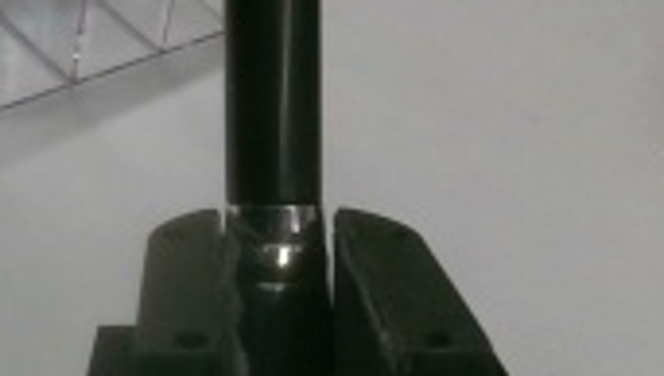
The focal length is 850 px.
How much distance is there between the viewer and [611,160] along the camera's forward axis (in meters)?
0.360

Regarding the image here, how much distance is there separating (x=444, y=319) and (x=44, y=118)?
220 millimetres

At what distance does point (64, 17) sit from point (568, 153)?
205mm

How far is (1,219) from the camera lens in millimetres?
235

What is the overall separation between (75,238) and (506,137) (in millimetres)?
183

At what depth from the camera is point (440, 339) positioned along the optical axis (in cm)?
7.9

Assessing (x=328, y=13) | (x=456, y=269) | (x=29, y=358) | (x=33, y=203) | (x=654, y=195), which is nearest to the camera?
(x=29, y=358)

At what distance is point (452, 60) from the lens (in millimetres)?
380

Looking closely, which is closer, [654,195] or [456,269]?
[456,269]

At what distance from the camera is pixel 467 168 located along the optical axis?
32.5 centimetres

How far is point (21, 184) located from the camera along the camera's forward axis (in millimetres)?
247

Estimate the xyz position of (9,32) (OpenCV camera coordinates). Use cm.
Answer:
(-9.9, -4.8, 24.9)

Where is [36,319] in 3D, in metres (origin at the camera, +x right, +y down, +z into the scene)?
(-0.078, 0.035, 0.214)

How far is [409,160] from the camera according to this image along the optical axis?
318mm

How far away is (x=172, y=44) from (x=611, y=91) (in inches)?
7.97

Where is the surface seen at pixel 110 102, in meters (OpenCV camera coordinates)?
(-0.078, -0.030, 0.289)

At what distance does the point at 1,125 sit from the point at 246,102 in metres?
0.204

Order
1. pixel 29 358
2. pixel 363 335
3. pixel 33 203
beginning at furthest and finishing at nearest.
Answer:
pixel 33 203, pixel 29 358, pixel 363 335

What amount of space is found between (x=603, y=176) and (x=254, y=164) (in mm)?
288

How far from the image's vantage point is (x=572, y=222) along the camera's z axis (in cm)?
32.1

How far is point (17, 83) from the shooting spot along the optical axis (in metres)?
0.265

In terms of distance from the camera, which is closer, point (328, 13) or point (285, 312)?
point (285, 312)
